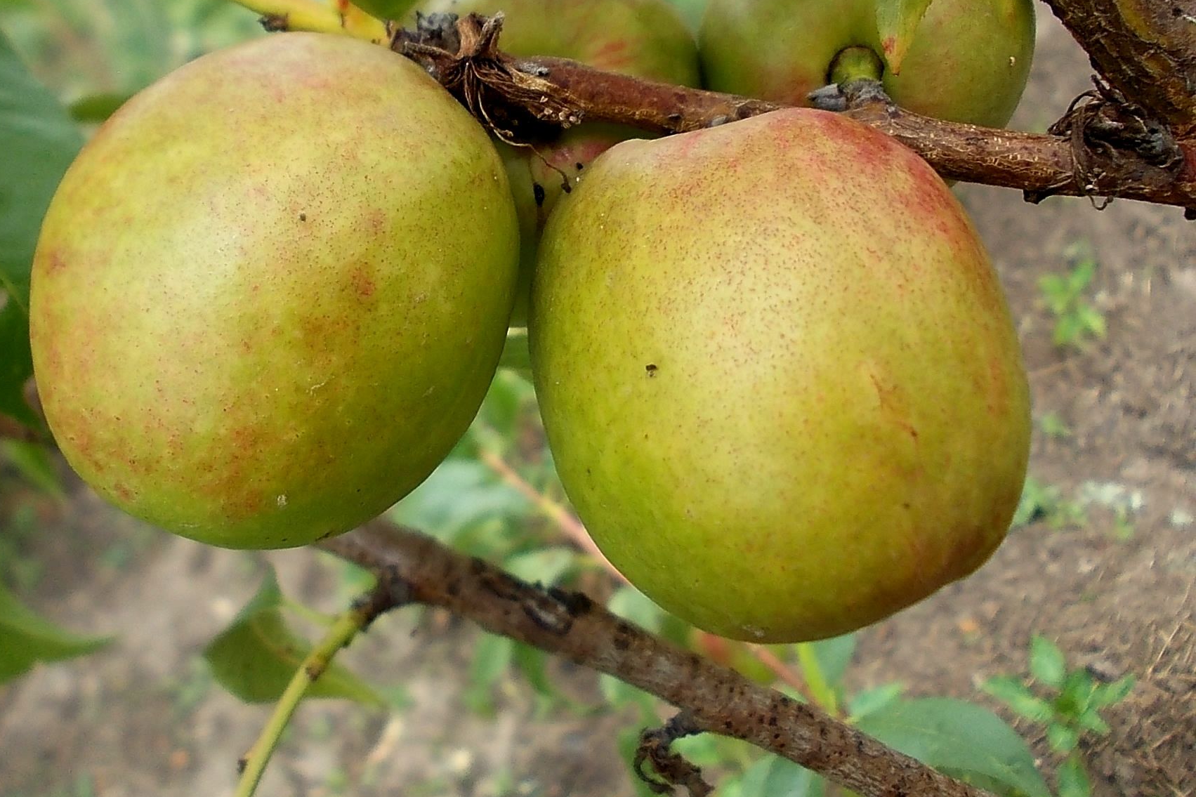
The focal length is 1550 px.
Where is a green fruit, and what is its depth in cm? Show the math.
Position in the image: (778, 377)
Opposite edges: (652, 140), (899, 606)
Span in the image = sqrt((899 - 652)^2 + (606 - 140)^2) = 527 px
Real span: about 5.7 cm
Depth = focal length * real span / span in the image = 1550 * 5.7 / 527 = 16.8 cm
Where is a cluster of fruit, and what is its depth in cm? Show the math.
Position in the image: (637, 273)
Opposite edges: (33, 295), (996, 281)
Span in the image = sqrt((996 - 33)^2 + (295 - 281)^2) = 963 px
Real span: about 10.7 cm
Depth = focal length * real span / span in the image = 1550 * 10.7 / 963 = 17.2 cm
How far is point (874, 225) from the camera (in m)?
0.170
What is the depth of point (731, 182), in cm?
17.4
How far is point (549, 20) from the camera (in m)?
0.213
